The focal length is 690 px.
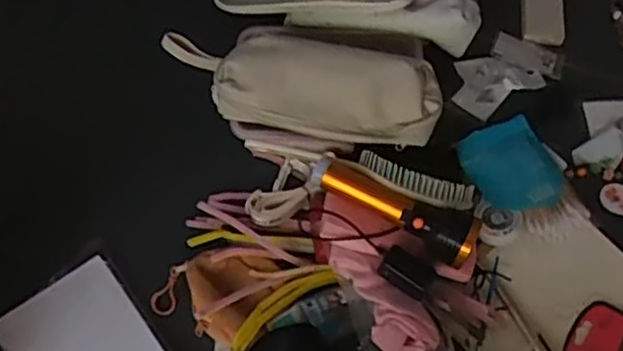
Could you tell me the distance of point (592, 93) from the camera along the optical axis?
80.2 cm

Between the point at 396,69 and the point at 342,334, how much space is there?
0.26m

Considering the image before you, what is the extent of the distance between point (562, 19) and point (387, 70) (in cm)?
27.8

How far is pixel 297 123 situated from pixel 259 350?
0.731 feet

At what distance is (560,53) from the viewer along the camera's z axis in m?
0.82

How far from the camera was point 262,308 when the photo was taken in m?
0.66

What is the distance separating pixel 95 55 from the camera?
1.00 metres

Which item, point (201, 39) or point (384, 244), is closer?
point (384, 244)

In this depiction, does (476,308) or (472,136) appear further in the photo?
(472,136)

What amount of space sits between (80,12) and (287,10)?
377 millimetres

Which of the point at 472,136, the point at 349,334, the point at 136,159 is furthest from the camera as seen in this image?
the point at 136,159

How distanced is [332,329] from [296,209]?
13.8 cm

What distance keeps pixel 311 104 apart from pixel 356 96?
0.04m

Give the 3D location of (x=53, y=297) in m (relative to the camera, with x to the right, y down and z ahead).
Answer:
(-0.257, 0.121, 0.688)

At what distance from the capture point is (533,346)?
0.65 meters

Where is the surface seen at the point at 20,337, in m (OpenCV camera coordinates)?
(-0.281, 0.156, 0.668)

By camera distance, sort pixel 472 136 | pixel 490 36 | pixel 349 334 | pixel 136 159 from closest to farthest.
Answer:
1. pixel 349 334
2. pixel 472 136
3. pixel 490 36
4. pixel 136 159

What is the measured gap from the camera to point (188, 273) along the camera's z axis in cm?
67.0

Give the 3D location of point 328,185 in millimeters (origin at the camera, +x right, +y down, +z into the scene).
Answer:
(16, 10, 648)

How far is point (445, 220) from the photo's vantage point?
0.64 metres

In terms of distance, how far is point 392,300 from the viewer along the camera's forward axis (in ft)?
2.01

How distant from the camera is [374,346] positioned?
594mm

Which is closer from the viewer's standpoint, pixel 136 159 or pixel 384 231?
pixel 384 231
